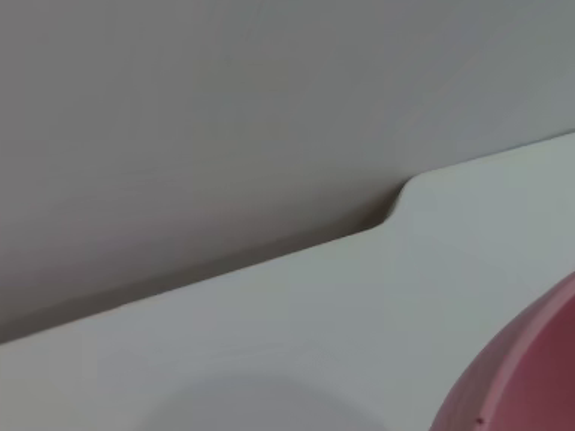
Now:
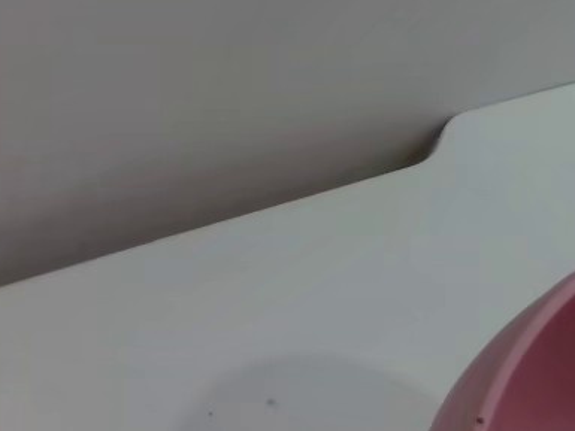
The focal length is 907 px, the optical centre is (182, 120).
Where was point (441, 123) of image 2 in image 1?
[398, 185]
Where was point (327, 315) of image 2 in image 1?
[292, 378]
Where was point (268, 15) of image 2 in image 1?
[238, 91]
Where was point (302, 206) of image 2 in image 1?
[269, 267]
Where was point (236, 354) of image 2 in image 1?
[205, 418]
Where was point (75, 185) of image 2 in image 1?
[50, 251]
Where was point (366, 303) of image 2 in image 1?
[330, 365]
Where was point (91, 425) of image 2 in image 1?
out of view
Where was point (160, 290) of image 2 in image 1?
[132, 354]
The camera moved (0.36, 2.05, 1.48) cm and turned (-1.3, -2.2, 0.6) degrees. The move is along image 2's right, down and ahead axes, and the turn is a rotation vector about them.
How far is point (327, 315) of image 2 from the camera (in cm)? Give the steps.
Same point in image 1: (292, 378)
Lens distortion: small
Corrected for the turn = (292, 378) rotated by (1.3, 2.2, -0.6) degrees = (329, 356)
Parallax in y = 356 − 315 = 41 px
Pixels from centre = 356 − 120 = 236 px
Depth = (focal length × move down − pixels from centre × move ahead) ÷ parallax = (907 × 2.05 − 236 × 1.48) ÷ 41 = (1859.35 − 349.28) ÷ 41 = 1510.07 ÷ 41 = 36.8 cm
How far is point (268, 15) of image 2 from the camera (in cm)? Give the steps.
Same point in image 1: (238, 91)
Lens distortion: small
Corrected for the turn = (238, 91) rotated by (1.3, 2.2, -0.6) degrees = (273, 69)
Parallax in y = 69 − 15 = 54 px
Pixels from centre = 69 − 120 = -51 px
Depth = (focal length × move down − pixels from centre × move ahead) ÷ parallax = (907 × 2.05 − (-51) × 1.48) ÷ 54 = (1859.35 − (-75.48)) ÷ 54 = 1934.83 ÷ 54 = 35.8 cm
